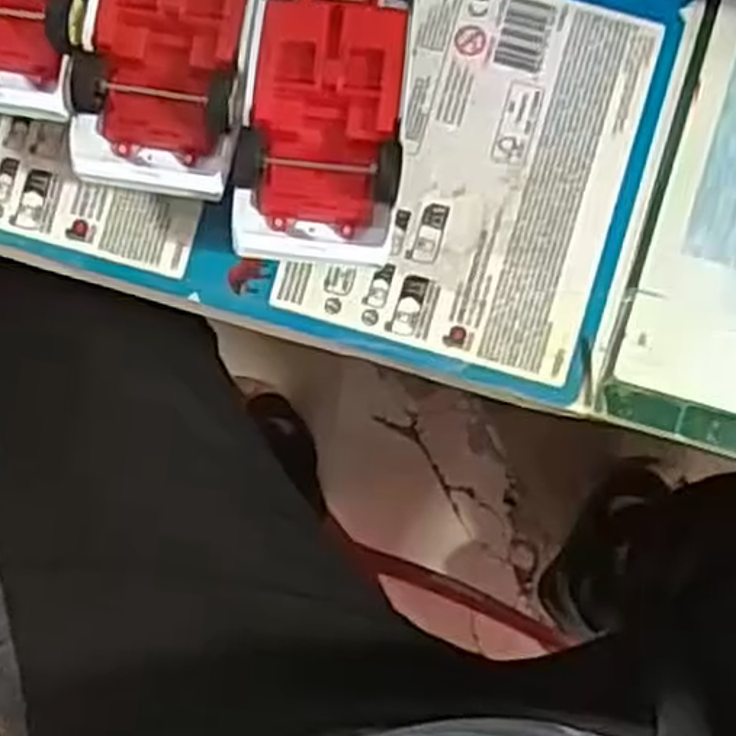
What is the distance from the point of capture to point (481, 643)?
1.079 metres

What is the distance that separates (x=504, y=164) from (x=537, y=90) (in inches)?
1.12

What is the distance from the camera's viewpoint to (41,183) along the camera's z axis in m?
0.356

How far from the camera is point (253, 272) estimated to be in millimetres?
357

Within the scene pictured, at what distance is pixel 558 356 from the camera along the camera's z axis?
1.187 ft

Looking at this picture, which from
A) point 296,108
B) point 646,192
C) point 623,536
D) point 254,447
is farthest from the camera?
point 623,536

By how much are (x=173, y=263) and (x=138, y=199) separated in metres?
0.026

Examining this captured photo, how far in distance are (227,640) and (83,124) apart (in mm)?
260

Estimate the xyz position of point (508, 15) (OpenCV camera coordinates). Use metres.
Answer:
(0.050, -0.126, 0.365)

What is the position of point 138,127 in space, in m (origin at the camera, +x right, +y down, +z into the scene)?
(-0.078, -0.082, 0.336)

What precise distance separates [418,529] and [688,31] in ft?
2.532

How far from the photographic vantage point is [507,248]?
36.3cm

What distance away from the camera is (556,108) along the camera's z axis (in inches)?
14.35

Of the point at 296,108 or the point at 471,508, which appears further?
the point at 471,508

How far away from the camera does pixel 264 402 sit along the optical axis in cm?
102.3

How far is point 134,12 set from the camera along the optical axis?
328mm

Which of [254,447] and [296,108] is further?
[254,447]

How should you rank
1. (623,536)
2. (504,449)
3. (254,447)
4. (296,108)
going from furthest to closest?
(504,449), (623,536), (254,447), (296,108)

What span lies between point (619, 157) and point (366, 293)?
10.2cm

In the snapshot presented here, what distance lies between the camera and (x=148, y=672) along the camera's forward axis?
1.484 feet

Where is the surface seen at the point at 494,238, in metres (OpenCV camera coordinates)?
(0.045, -0.046, 0.363)

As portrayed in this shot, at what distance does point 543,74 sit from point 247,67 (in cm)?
10.7

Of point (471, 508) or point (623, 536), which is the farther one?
point (471, 508)
